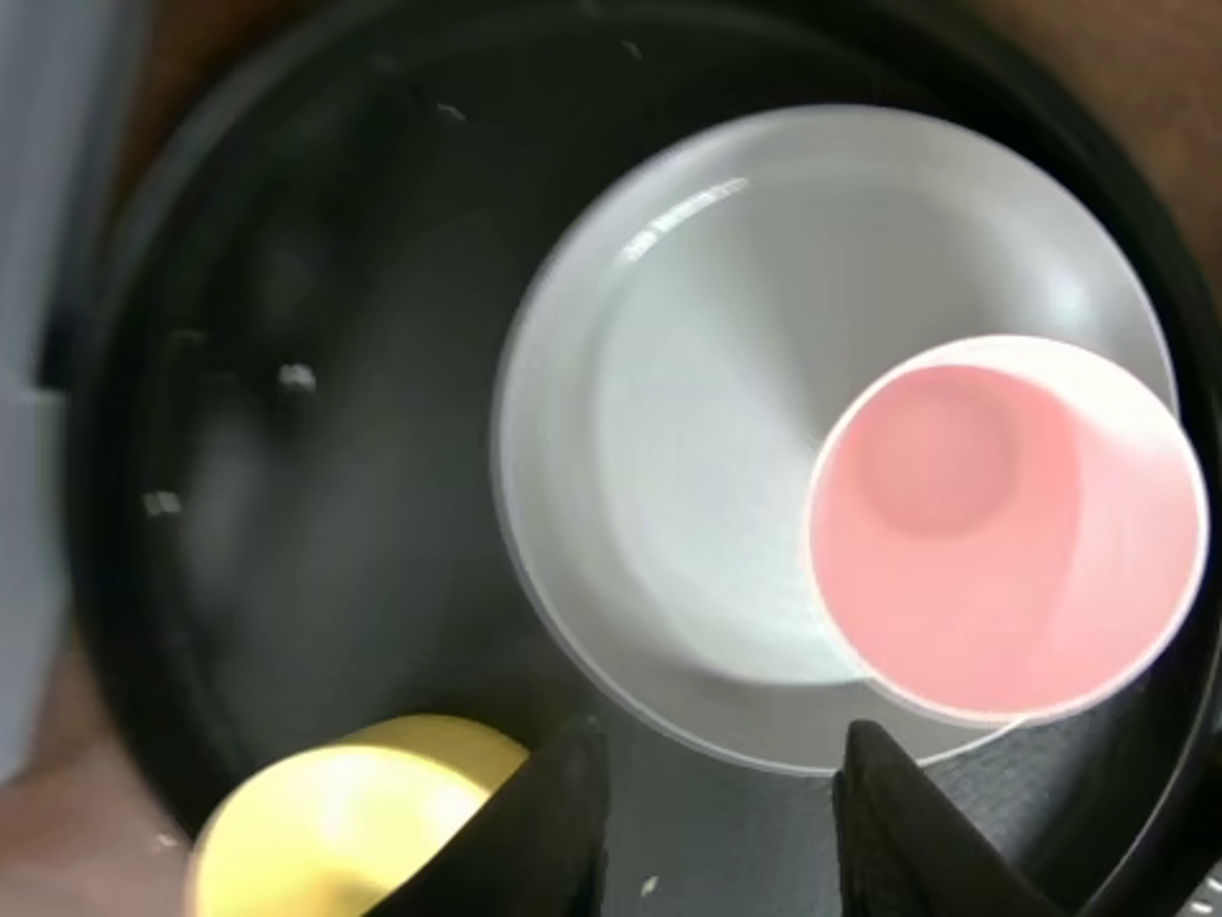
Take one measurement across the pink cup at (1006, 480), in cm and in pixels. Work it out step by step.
Actual size ≈ 7.4 cm
Edge pixels: (1006, 337), (1006, 719)
Size in the image = 719 − 337 = 382 px
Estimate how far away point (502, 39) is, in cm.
24.0
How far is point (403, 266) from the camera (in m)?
0.256
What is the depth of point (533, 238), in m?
0.250
